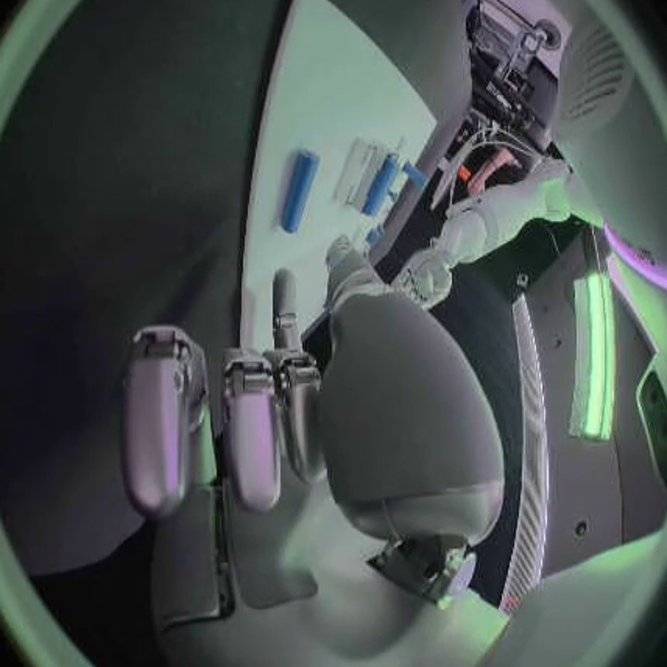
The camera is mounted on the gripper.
In camera coordinates, the surface at (211, 229) has a depth of 10.8 centimetres.
The distance separating the surface at (215, 287) and the surface at (404, 161) is roughly 31.0 centimetres.
Comparing the surface at (208, 317) with the surface at (165, 194), the object at greater depth is the surface at (208, 317).
The direct distance between the surface at (253, 184) and the surface at (165, 194) works out to 5.5 centimetres.
The distance from the camera to the surface at (404, 161) minus the distance to the surface at (253, 184) comes out to 16.8 centimetres.
